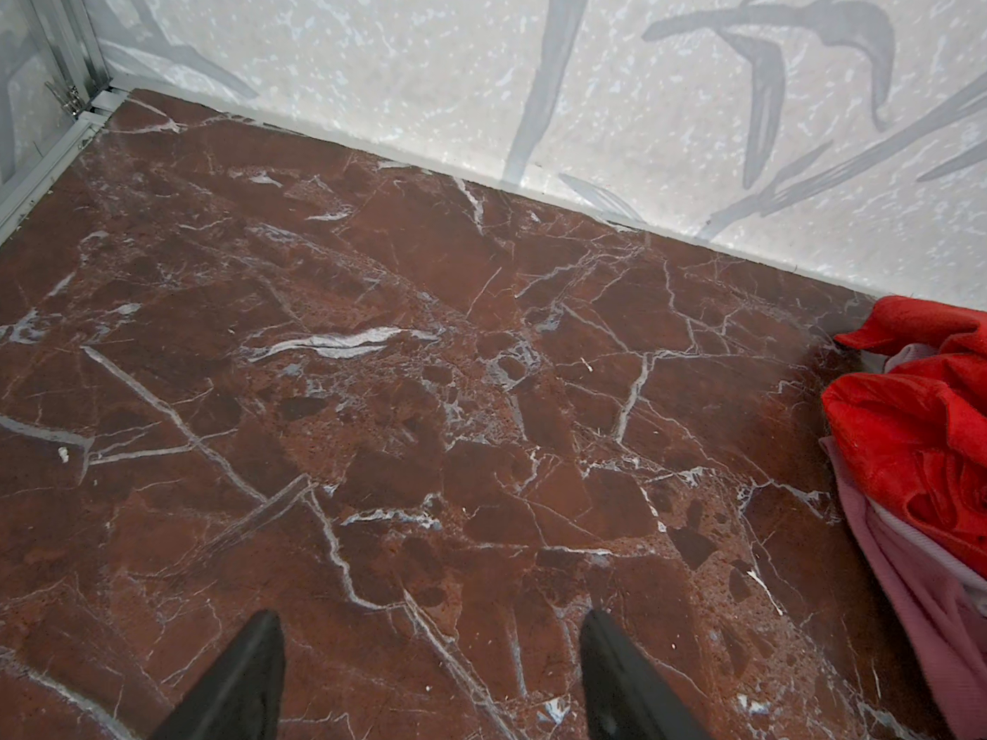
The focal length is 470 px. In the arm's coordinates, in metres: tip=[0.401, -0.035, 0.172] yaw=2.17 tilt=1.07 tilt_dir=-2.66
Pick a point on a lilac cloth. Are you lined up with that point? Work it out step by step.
Lilac cloth: pixel (954, 636)
Going straight down, the gripper lands at: (362, 681)
Offset right in the picture: about 0.356 m
Offset up in the picture: about 0.020 m
Picture right, in the arm's axes = (cos(yaw), sin(yaw)) = (cos(2.17), sin(2.17)) = (-0.564, 0.826)
Picture up, in the arm's axes = (-sin(yaw), cos(yaw)) = (-0.826, -0.564)
Move = offset right * picture right + offset up * picture up = 0.356 * (-0.564, 0.826) + 0.020 * (-0.826, -0.564) = (-0.217, 0.283) m
Target = tip + move = (0.401, -0.035) + (-0.217, 0.283) = (0.184, 0.248) m
Distance to move = sqrt((-0.217)^2 + 0.283^2) = 0.357 m
Lined up (within 0.02 m)? 0.357 >= 0.02, so no
